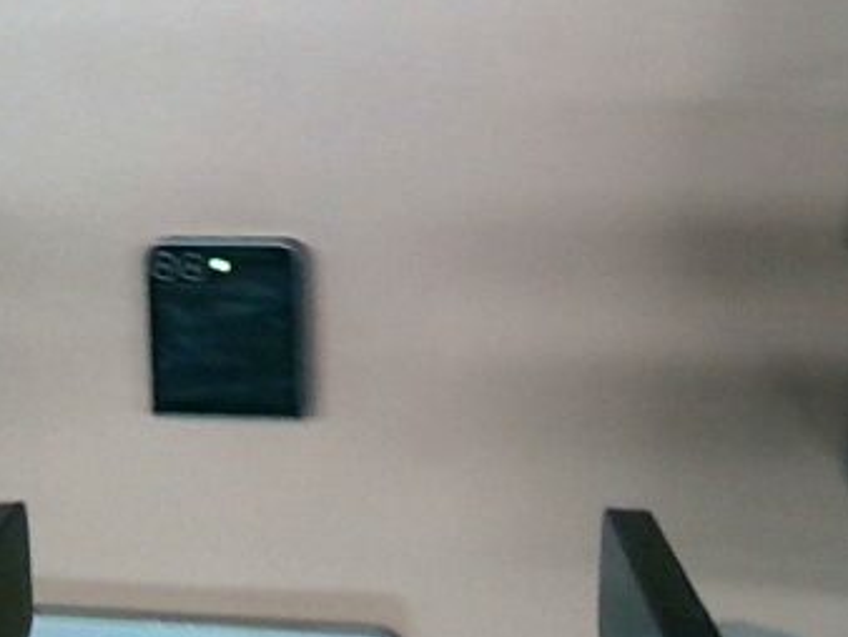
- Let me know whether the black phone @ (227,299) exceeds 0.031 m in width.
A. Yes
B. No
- A
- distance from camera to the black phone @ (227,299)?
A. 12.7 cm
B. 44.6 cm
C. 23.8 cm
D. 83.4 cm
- B
